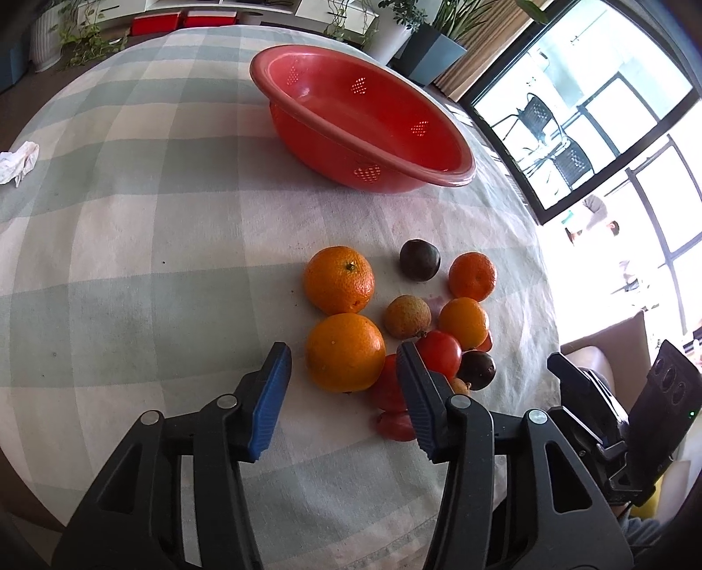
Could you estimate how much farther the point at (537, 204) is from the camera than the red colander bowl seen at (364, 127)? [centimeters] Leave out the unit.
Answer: 146.8
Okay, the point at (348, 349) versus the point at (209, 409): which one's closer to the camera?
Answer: point at (209, 409)
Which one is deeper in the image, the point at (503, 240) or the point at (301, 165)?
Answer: point at (503, 240)
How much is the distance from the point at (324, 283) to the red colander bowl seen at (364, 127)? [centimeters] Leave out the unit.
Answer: 19.8
